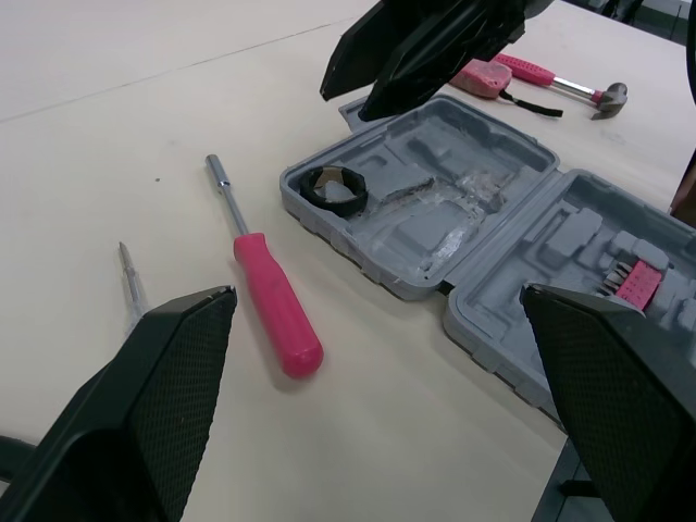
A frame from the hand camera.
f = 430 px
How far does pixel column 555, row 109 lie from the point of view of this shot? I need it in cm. Depth: 43 cm.
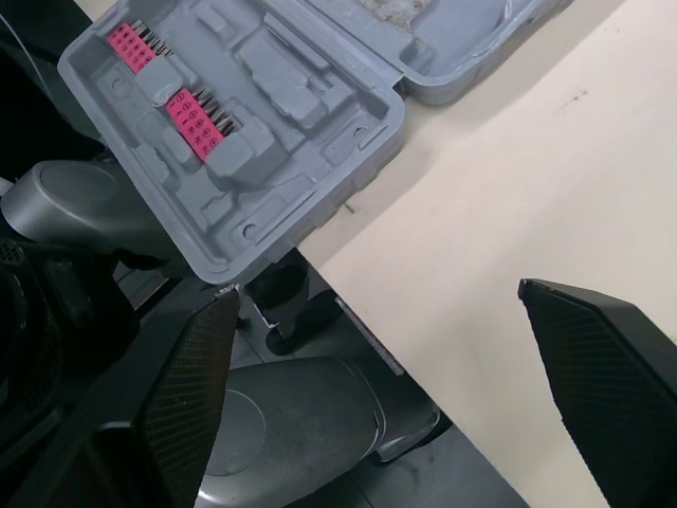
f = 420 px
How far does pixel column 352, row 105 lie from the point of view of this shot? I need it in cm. Depth: 20 cm.
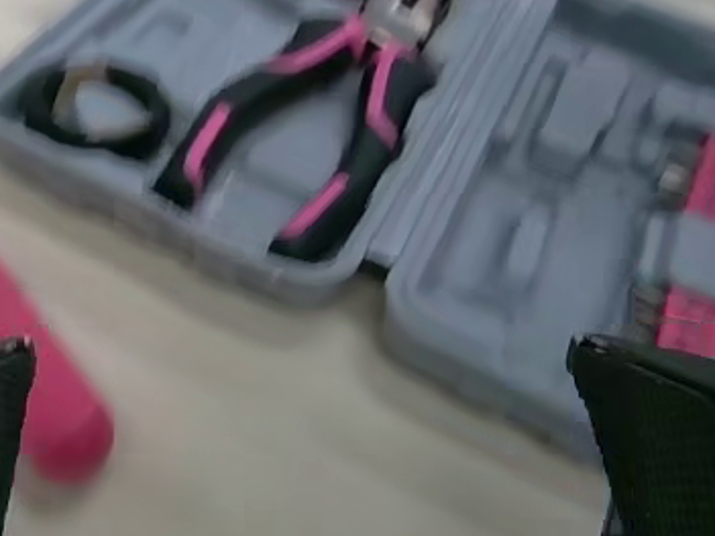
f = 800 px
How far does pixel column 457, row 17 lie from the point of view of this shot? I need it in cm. Depth: 31 cm.
